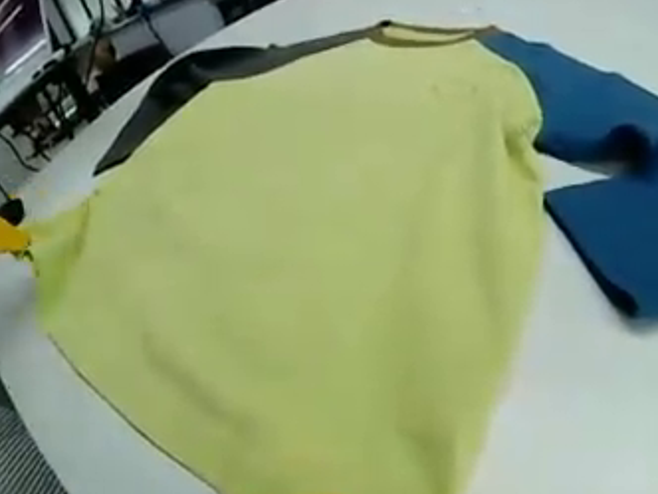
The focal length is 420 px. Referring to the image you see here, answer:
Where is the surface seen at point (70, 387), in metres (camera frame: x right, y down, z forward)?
(-0.152, 0.073, 0.198)

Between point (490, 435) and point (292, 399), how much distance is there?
76 mm

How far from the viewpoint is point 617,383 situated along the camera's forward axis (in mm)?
119

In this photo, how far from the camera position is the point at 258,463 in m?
0.14

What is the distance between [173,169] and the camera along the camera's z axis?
31.6 cm

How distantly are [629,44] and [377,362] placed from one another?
0.42m

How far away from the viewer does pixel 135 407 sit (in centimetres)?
17.4

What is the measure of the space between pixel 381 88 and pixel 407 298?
206 mm

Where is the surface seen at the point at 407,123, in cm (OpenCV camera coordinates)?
(5.0, -8.2, 26.5)

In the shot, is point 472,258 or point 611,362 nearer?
point 611,362

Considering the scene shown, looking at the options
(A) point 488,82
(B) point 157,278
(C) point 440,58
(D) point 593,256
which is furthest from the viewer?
(C) point 440,58

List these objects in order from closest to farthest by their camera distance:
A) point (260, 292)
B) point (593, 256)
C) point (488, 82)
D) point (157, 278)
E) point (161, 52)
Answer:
1. point (593, 256)
2. point (260, 292)
3. point (157, 278)
4. point (488, 82)
5. point (161, 52)

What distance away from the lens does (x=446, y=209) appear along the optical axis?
0.20 m

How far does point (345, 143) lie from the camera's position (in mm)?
267

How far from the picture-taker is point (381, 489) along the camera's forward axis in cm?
12.0

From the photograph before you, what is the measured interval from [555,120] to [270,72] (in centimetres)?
29.1

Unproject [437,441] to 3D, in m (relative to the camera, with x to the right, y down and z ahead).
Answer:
(0.035, 0.064, 0.125)

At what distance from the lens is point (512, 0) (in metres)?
0.45

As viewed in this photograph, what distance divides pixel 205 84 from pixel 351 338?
361 millimetres

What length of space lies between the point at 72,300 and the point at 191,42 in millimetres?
2254

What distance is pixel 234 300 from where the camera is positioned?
0.652 ft

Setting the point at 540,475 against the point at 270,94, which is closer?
the point at 540,475

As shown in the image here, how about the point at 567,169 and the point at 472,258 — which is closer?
the point at 472,258
